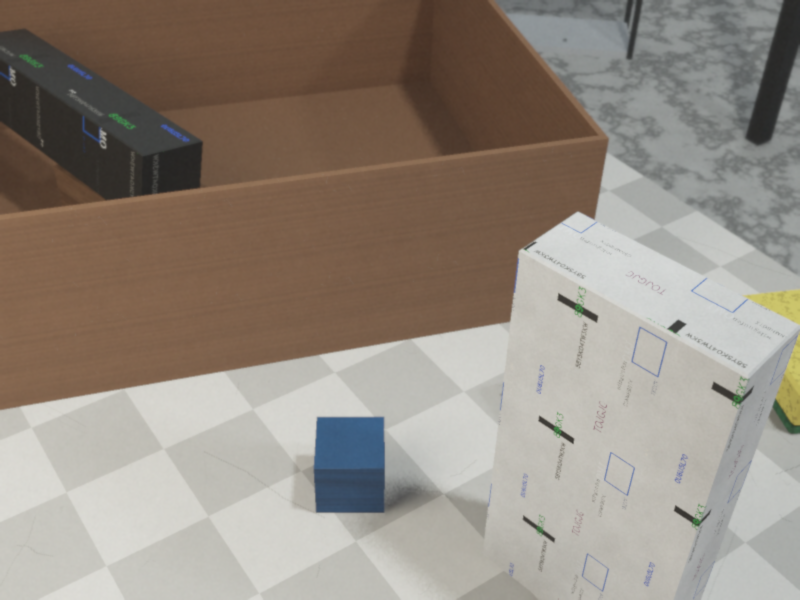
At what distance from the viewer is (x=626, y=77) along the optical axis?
243.3 centimetres

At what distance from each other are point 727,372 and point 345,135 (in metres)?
0.49

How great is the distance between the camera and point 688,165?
2134 millimetres

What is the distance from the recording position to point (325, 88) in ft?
2.64

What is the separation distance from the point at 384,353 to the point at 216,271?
114 millimetres

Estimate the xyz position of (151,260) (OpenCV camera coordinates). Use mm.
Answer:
(-124, -20, 505)

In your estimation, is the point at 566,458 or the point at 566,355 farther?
the point at 566,458

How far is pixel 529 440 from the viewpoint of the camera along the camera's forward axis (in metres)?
0.41

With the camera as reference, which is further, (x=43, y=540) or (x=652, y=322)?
(x=43, y=540)

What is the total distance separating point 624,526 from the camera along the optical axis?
38.9 centimetres

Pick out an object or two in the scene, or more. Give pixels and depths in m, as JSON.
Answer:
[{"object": "box", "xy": [92, 123], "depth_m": 0.576}]

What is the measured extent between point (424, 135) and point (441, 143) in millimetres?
17

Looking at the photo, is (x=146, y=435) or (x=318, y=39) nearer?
(x=146, y=435)

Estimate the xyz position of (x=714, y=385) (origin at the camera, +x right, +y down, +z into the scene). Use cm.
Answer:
(10.1, 2.7, 32.3)

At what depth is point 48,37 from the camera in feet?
2.36

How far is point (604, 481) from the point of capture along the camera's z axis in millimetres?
385

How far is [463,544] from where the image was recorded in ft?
1.57

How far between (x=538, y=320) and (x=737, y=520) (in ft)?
0.64
